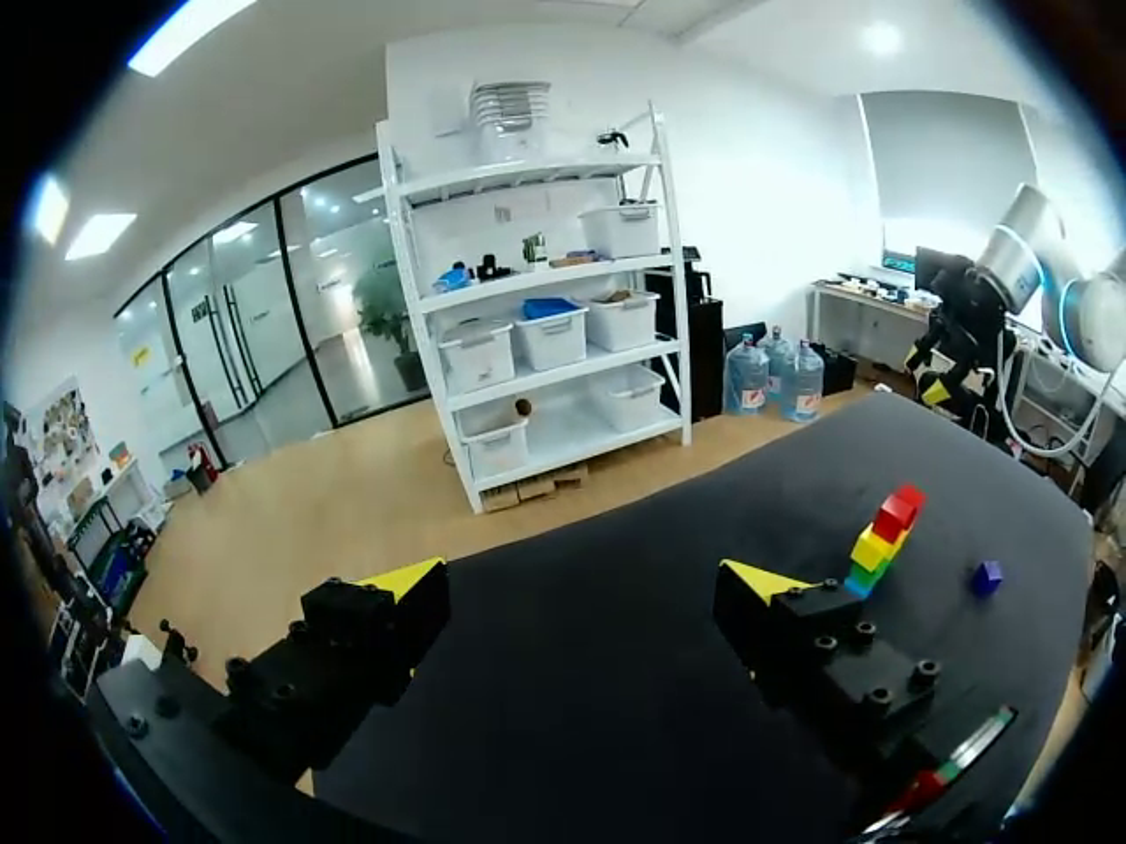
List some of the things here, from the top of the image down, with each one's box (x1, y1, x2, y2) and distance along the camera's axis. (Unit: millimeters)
1. white storage shelf: [399, 153, 662, 207]; 1086 mm
2. white plastic bin: [581, 204, 660, 258]; 1325 mm
3. green potted plant: [354, 260, 426, 392]; 2434 mm
4. white plastic bin: [582, 292, 660, 352]; 1533 mm
5. white plastic bin: [515, 308, 588, 371]; 1447 mm
6. white plastic bin: [438, 320, 515, 394]; 1359 mm
7. large water bottle: [765, 325, 793, 403]; 1861 mm
8. large water bottle: [725, 334, 769, 415]; 1888 mm
9. large water bottle: [783, 339, 823, 422]; 1775 mm
10. white storage shelf: [449, 339, 681, 411]; 1519 mm
11. white plastic bin: [591, 366, 665, 433]; 1665 mm
12. white storage shelf: [475, 403, 683, 492]; 1758 mm
13. white plastic bin: [459, 404, 530, 480]; 1494 mm
14. yellow block: [852, 524, 897, 571]; 253 mm
15. yellow block: [721, 559, 815, 603]; 85 mm

